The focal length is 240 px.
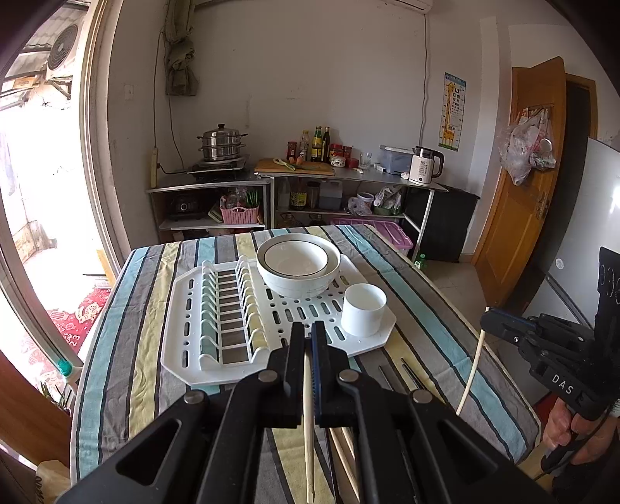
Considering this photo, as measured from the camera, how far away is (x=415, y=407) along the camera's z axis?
0.200 ft

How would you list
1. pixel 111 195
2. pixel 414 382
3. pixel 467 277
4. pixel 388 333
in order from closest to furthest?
1. pixel 414 382
2. pixel 388 333
3. pixel 111 195
4. pixel 467 277

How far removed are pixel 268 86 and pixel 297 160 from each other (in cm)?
61.7

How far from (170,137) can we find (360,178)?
49.63 inches

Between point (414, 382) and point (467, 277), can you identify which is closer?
point (414, 382)

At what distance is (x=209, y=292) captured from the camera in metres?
0.438

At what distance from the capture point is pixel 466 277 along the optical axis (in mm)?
1757

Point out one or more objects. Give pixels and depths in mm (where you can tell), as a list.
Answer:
- white cup (364, 310): 339 mm
- striped tablecloth (128, 349): 309 mm
- white dish rack (186, 295): 429 mm
- pale wooden chopstick (308, 419)
- rack stand stacked white bowls (297, 271)

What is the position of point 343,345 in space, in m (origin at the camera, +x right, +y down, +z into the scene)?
(0.057, 0.123, 0.355)

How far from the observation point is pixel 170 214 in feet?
4.324

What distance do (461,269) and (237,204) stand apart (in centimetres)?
194.7

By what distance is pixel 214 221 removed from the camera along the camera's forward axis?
1.327 m

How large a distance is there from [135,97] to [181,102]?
20.90 inches

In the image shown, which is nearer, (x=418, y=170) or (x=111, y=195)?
(x=111, y=195)

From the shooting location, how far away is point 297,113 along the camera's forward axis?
138.8 cm

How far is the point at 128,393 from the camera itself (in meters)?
0.245

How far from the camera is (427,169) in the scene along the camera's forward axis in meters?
1.227

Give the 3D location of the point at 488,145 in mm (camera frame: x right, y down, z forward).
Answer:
(1525, -1016, 1361)
